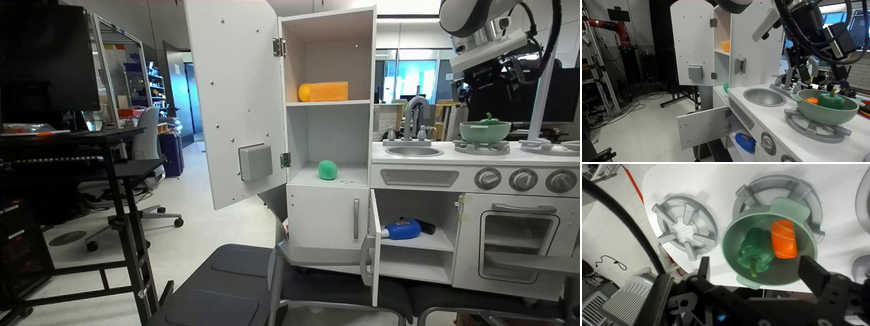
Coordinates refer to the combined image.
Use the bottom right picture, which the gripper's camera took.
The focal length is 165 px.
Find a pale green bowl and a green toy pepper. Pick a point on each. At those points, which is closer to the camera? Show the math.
Pale green bowl: pixel (732, 239), depth: about 24.2 cm
Green toy pepper: pixel (754, 250), depth: about 20.6 cm
Depths: 20.6 < 24.2
Answer: green toy pepper
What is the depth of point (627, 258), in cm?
231.2
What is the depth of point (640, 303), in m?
1.359
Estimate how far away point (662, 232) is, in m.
0.362
